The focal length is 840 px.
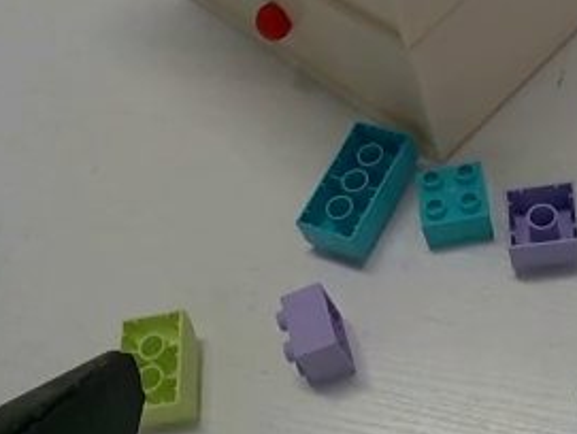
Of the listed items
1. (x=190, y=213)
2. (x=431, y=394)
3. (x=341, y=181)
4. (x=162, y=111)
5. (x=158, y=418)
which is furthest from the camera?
(x=162, y=111)

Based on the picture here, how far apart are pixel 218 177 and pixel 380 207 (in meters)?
0.104

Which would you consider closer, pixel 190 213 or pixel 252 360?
pixel 252 360

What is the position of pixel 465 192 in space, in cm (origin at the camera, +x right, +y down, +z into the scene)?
(8.1, -1.1, 37.7)

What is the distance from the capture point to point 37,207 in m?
0.495

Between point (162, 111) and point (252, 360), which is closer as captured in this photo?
point (252, 360)

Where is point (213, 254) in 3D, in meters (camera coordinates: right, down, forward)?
(-0.037, 0.020, 0.434)

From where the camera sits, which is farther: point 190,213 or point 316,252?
point 190,213

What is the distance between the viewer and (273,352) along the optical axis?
0.391m

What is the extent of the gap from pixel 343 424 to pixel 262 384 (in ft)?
0.149

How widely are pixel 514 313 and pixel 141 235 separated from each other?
0.671 feet

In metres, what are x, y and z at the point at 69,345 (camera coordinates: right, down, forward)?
(-0.109, 0.066, 0.433)

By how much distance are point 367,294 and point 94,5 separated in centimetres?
30.5

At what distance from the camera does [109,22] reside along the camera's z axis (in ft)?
1.855

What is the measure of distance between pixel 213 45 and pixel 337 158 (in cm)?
14.9

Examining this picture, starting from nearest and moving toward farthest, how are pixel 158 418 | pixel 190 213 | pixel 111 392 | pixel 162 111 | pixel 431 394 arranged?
pixel 111 392, pixel 431 394, pixel 158 418, pixel 190 213, pixel 162 111

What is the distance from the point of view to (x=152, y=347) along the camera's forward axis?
0.397m

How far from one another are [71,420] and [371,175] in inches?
11.75

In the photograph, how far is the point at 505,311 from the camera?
36.2 centimetres

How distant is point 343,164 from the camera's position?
41.4 centimetres

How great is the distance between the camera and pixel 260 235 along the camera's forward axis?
1.414ft

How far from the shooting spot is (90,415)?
0.424 feet

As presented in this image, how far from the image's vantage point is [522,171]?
399 millimetres
